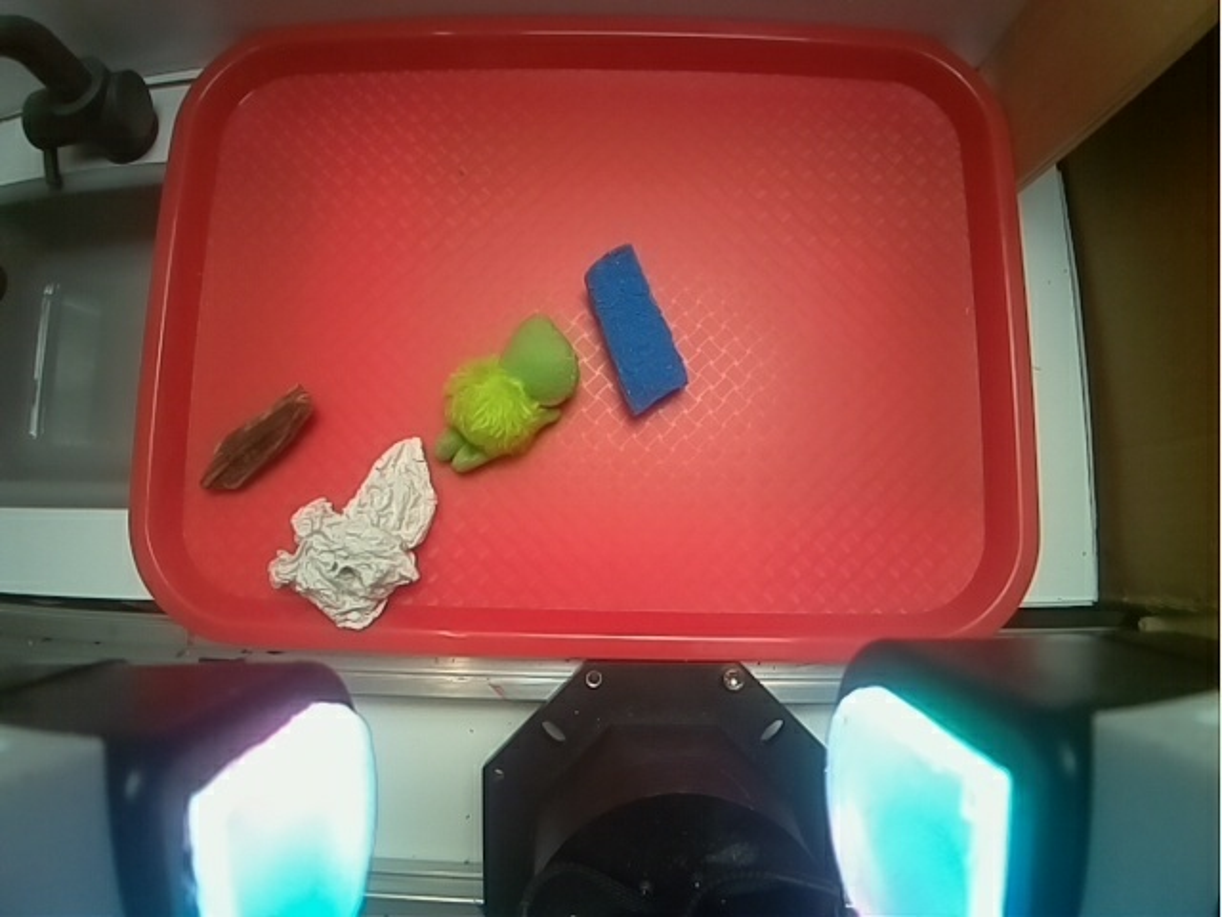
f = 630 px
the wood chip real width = 2.3 centimeters
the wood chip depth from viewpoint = 31.3 centimeters
